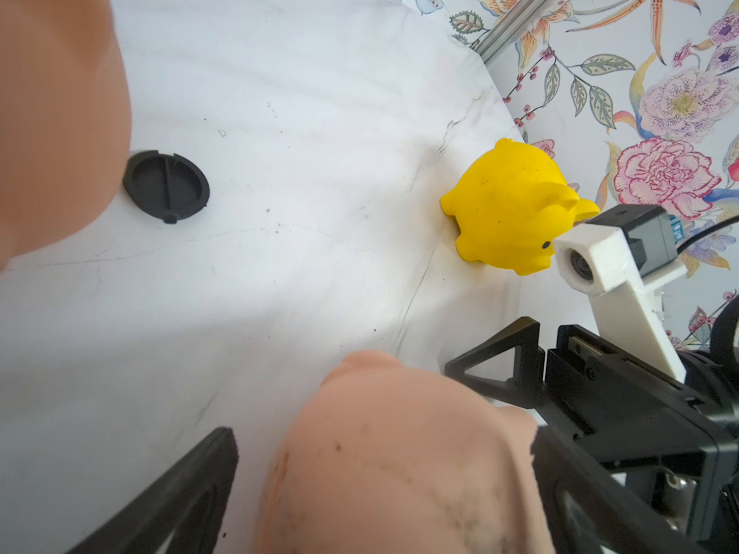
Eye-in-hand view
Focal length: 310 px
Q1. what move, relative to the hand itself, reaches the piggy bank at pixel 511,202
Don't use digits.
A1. one hundred six millimetres right, seventeen millimetres up, one hundred ninety-five millimetres forward

